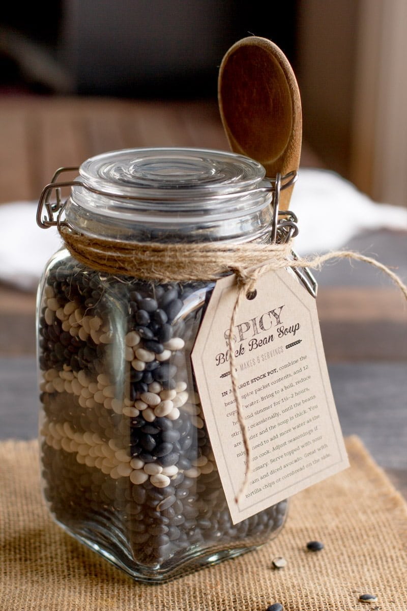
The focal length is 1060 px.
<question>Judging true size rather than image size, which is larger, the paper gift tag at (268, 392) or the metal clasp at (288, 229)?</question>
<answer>the paper gift tag</answer>
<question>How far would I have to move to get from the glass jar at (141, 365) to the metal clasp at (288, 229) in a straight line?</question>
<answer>4.6 in</answer>
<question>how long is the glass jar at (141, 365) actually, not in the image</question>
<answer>8.4 in</answer>
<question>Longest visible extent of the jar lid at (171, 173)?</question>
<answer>3.7 in</answer>
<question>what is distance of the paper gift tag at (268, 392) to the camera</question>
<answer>21.3 in</answer>
